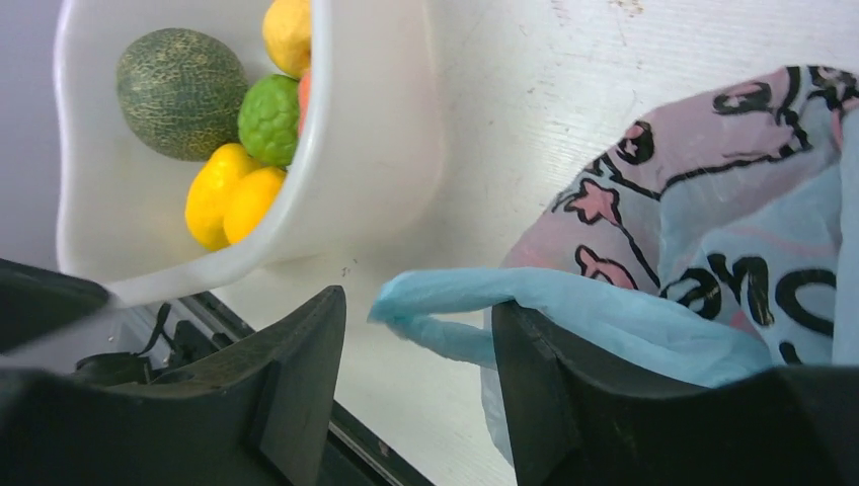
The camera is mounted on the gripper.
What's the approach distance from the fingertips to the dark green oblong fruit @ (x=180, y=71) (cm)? 26 cm
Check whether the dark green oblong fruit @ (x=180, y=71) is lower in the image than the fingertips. no
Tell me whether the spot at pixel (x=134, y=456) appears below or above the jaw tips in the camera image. below
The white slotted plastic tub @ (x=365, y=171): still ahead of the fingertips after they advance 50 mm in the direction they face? yes
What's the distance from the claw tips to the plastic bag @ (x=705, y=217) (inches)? 5 in
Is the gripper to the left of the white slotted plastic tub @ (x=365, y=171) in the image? no
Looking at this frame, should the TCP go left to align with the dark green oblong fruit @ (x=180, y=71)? yes
